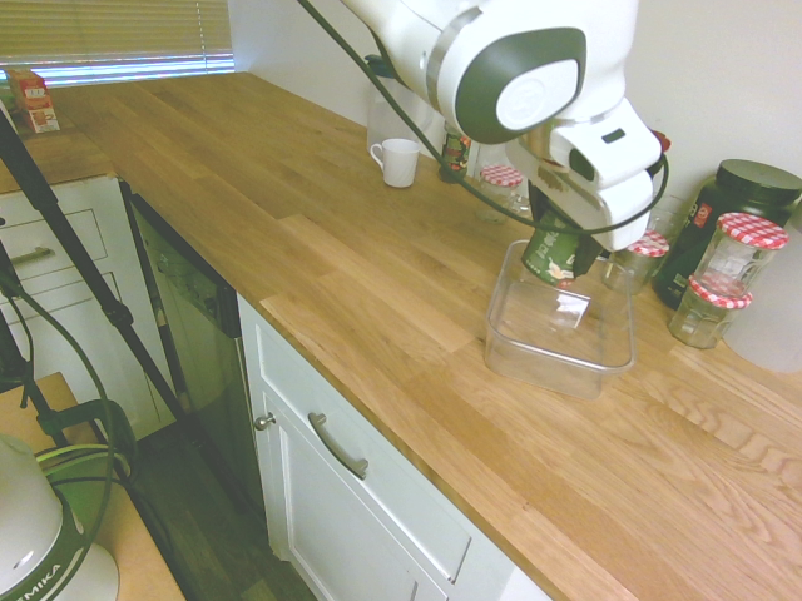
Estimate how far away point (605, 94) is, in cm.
41.5
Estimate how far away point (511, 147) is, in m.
0.580
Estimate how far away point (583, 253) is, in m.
0.553
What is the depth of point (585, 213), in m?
0.496
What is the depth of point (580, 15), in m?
0.357
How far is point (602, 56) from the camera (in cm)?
38.4
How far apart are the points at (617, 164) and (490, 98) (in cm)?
13.7
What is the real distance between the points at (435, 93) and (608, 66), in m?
0.140
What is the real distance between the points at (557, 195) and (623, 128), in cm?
11.2
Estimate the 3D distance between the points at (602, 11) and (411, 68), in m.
0.151
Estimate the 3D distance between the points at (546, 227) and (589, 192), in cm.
15.1
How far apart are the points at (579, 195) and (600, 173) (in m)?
0.073
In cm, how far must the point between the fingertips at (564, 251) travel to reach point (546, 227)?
3.8
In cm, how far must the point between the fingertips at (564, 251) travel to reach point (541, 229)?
3.9
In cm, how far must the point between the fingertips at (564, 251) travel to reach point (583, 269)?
4.4
